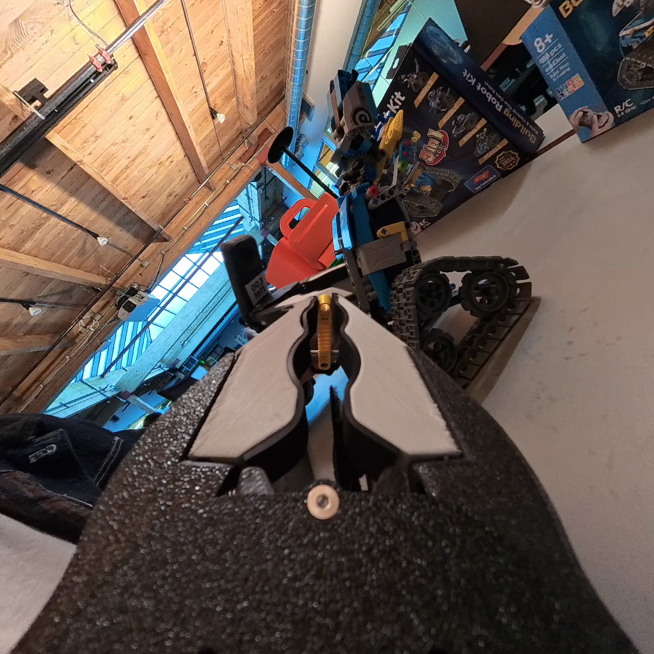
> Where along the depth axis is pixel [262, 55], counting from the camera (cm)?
It's roughly 416.0cm from the lens.
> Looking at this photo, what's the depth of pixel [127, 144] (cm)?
329.4cm, roughly.
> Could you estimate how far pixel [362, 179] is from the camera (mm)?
Its depth is about 203mm.
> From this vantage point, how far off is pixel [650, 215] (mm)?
It's about 170mm away.
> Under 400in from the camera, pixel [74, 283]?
Yes.
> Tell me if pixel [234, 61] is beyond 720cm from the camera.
No.
